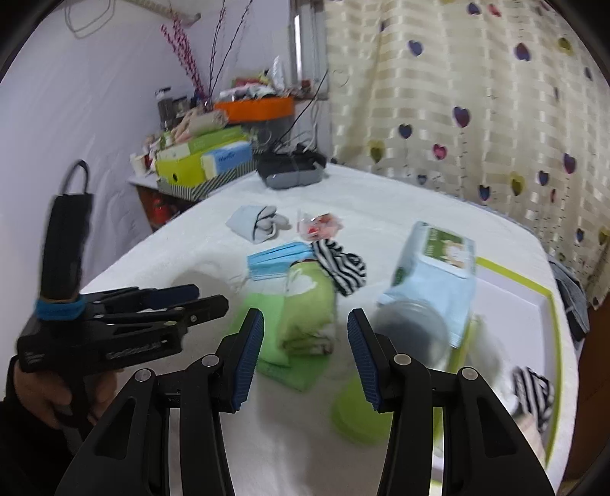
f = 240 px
What's the range from the camera to the point at column 287, row 77?
Answer: around 71.9 cm
Find the distance between the point at column 284, row 175 and the camera.
Answer: around 49.1 cm
What's the z-distance of the point at column 310, row 361 from the camera?
Answer: around 20.7 cm
which one is more distant the point at column 404, row 336 or the point at column 230, row 270
Answer: the point at column 230, row 270
